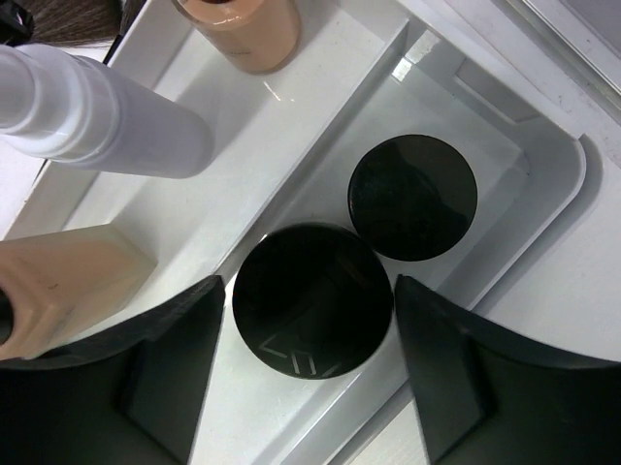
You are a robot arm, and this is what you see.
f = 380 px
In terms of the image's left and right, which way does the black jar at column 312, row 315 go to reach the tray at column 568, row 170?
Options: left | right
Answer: right
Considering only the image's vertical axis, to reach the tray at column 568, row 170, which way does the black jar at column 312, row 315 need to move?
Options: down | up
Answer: up
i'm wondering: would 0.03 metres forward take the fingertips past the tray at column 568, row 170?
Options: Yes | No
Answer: Yes
